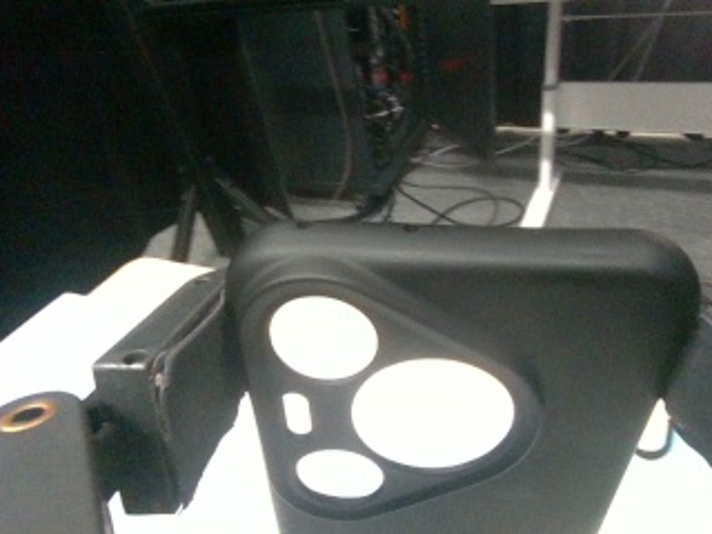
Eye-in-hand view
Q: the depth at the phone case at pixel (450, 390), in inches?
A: Somewhere near 3.2 inches.
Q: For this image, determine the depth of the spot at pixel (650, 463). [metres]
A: 0.300 metres or so.
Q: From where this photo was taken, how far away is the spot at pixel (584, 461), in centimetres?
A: I'd say 8.5 centimetres.
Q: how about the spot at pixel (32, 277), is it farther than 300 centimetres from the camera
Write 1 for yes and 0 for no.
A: 0
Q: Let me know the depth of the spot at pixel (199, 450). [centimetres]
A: I'd estimate 7.9 centimetres.
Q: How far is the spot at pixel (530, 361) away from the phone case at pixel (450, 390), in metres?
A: Somewhere around 0.014 metres.
